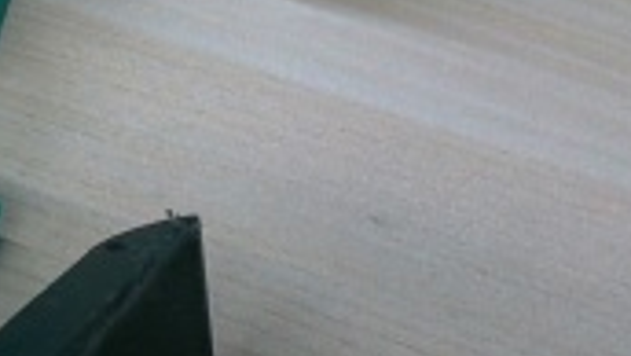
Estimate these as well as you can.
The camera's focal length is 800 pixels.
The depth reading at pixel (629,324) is 4.0 inches.
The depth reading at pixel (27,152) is 5.1 inches.
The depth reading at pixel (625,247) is 4.2 inches.
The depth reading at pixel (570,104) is 4.7 inches.
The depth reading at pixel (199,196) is 4.7 inches.
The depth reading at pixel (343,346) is 4.1 inches.
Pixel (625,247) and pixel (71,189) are 3.2 inches apart.
